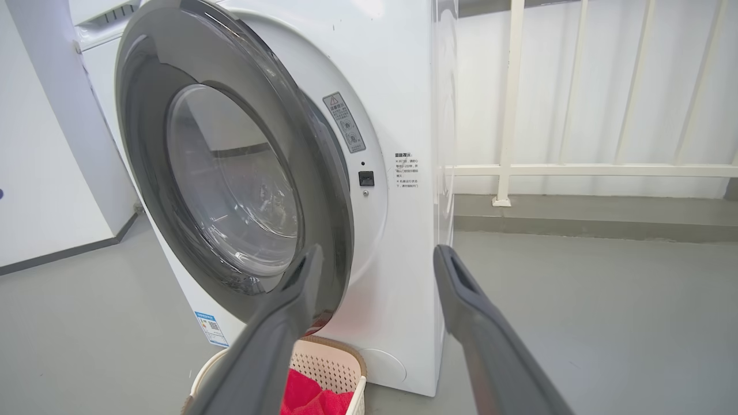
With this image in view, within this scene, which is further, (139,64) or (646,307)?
(646,307)

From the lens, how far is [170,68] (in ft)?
1.209

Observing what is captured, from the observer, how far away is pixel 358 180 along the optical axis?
41.3 cm

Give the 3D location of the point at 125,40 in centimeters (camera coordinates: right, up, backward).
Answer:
(-32.1, 22.1, -35.6)

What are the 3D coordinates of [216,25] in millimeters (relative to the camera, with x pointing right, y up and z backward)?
(-158, 189, -286)

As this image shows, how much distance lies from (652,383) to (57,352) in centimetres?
150.1

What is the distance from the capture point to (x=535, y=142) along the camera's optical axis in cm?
108.8

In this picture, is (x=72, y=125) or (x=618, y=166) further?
(x=72, y=125)

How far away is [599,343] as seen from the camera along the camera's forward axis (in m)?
0.620

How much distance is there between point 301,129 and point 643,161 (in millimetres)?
1309

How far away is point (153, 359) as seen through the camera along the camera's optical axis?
72.5cm

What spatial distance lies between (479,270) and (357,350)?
0.545 meters

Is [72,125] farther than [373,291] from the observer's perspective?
Yes

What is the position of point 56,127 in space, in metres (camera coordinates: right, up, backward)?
(-1.331, 0.337, -1.131)

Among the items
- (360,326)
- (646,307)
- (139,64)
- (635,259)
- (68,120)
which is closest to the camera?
(139,64)

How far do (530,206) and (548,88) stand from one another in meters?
0.450

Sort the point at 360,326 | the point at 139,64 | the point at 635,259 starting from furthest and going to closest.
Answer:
the point at 635,259
the point at 360,326
the point at 139,64

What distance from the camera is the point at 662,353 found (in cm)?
57.0

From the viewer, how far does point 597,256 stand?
2.948ft

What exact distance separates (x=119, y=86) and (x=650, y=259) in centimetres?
138.7

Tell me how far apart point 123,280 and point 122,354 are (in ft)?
1.580

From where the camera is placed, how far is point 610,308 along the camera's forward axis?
705 millimetres

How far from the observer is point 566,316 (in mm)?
702
